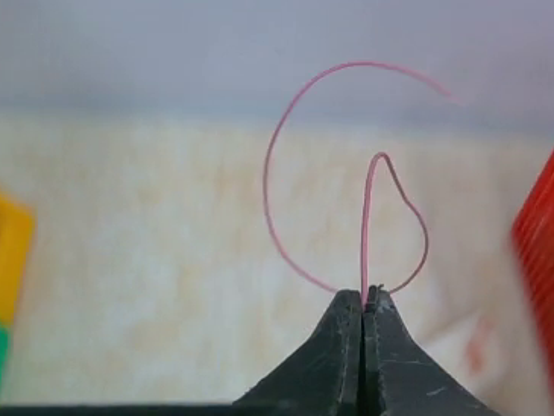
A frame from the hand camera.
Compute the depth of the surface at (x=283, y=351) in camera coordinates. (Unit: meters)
0.60

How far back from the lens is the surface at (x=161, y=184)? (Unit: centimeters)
70

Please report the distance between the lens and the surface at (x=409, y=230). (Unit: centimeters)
71

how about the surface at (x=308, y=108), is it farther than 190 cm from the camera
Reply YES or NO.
NO

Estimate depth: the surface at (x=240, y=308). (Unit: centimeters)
62

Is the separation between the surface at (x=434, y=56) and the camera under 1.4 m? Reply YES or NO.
YES

